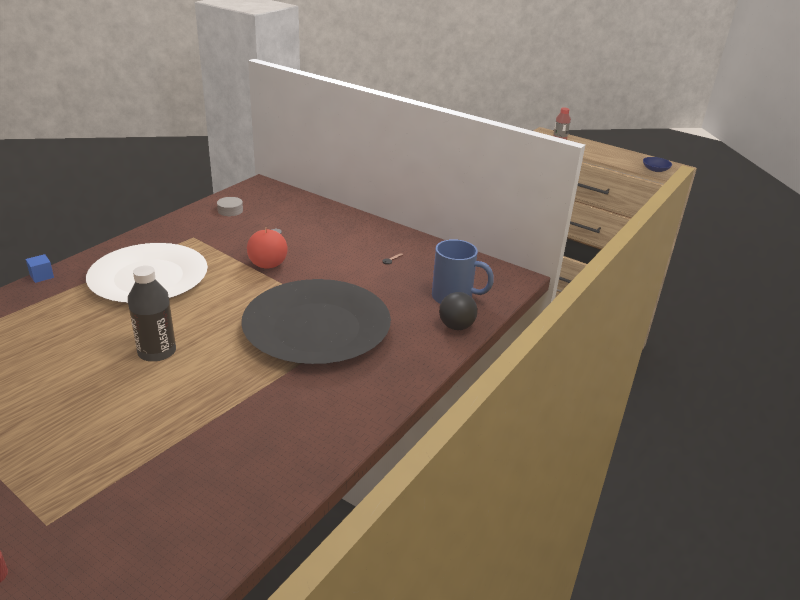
Has the mug at column 457, row 270 got more than 50 cm of space between it and the camera? Write 1 for yes and 0 for no.
1

I wonder if the plate at column 316, row 321 is further away from the camera than the cylinder at column 230, row 206. Write 1 for yes and 0 for no.
0

Looking at this photo, what's the depth of the bottle at column 151, row 316?
108 cm

Need the farther of the spot at column 281, row 326 and the spot at column 381, row 266 from the camera.
the spot at column 381, row 266

Estimate, in the real 3D scene, the distance from the bottle at column 151, row 316 to the cylinder at column 230, row 206.
51 cm

